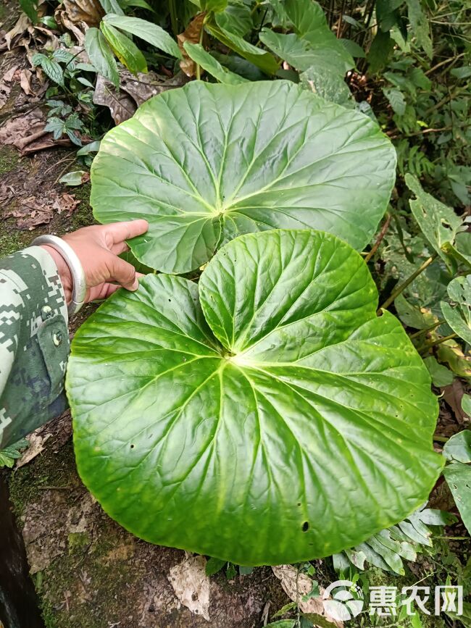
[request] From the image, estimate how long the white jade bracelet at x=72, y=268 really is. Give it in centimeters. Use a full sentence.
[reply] The longest side of the white jade bracelet at x=72, y=268 is approximately 7.0 centimetres.
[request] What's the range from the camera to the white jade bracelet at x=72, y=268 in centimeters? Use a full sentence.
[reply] Relative to the camera, the white jade bracelet at x=72, y=268 sits at a depth of 50.4 centimetres.
